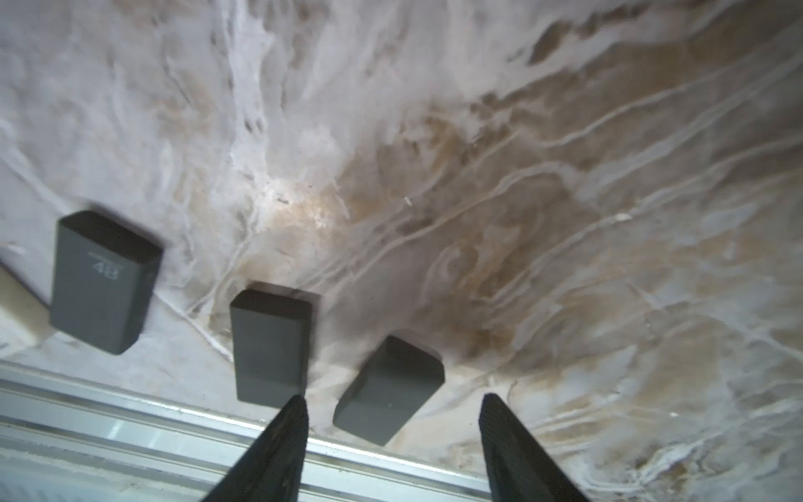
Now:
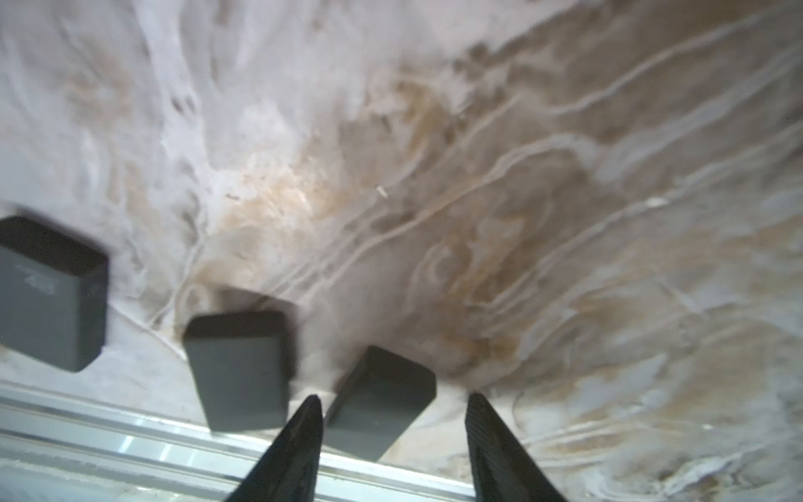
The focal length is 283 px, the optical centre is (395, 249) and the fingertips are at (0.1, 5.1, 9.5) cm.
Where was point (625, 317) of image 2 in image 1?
[601, 312]
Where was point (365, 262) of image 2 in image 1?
[388, 260]
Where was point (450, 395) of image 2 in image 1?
[454, 383]
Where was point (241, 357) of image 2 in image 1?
[275, 334]
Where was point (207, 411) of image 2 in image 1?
[238, 383]
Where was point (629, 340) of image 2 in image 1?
[605, 333]
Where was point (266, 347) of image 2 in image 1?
[295, 330]
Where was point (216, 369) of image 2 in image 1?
[253, 342]
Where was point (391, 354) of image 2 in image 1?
[405, 343]
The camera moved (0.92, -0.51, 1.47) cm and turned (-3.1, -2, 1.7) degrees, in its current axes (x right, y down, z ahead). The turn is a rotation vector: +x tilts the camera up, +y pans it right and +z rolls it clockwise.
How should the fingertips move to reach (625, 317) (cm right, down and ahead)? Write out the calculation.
Same point in image 1: (601, 312)
Lens distortion: small
With the camera's turn undone = (601, 312) rotated by (3.1, 2, -1.7) degrees = (616, 291)
Parallax in y = 291 - 317 = -26 px
Pixels from centre = 291 - 249 = 42 px
Depth = (focal length · move down - pixels from centre · move ahead) / parallax = (283 · (-0.51) - 42 · 1.47) / (-26) = (-144.33 - 61.74) / (-26) = -206.07 / (-26) = 7.9 cm
Right of the camera = (x - centre x) · depth / focal length = (625 - 395) · 7.9 / 283 = 6.4 cm
Down from the camera = (y - centre y) · depth / focal length = (317 - 249) · 7.9 / 283 = 1.9 cm
From the fingertips = (right, down, depth) - fingertips = (6.4, 1.9, 7.9) - (0.1, 5.1, 9.5) = (6.3, -3.2, -1.6) cm
If I closed now, would that point be between the fingertips? no
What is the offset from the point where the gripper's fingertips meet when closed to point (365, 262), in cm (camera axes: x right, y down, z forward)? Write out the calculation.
Same point in image 1: (388, 260)
Lens distortion: small
With the camera's turn undone = (388, 260) rotated by (3.1, 2, -1.7) degrees = (398, 245)
Parallax in x = 398 - 365 = 33 px
Pixels from centre = 398 - 395 = 3 px
Depth = (focal length · move right - pixels from centre · move ahead) / parallax = (283 · 0.92 - 3 · 1.47) / 33 = (260.36 - 4.41) / 33 = 255.95 / 33 = 7.8 cm
Right of the camera = (x - centre x) · depth / focal length = (365 - 395) · 7.8 / 283 = -0.8 cm
Down from the camera = (y - centre y) · depth / focal length = (262 - 249) · 7.8 / 283 = 0.4 cm
From the fingertips = (right, down, depth) - fingertips = (-0.8, 0.4, 7.8) - (0.1, 5.1, 9.5) = (-0.9, -4.7, -1.7) cm
If I closed now, would that point be between the fingertips? no
